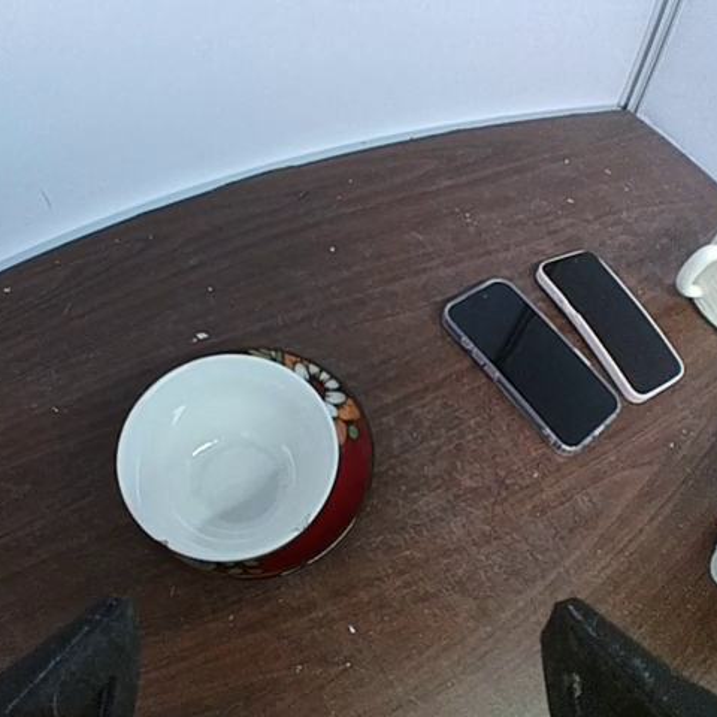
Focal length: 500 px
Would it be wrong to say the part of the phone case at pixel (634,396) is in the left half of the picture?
yes
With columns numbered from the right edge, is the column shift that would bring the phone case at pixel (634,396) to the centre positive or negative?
positive
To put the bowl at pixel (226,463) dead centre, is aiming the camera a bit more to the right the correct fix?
no
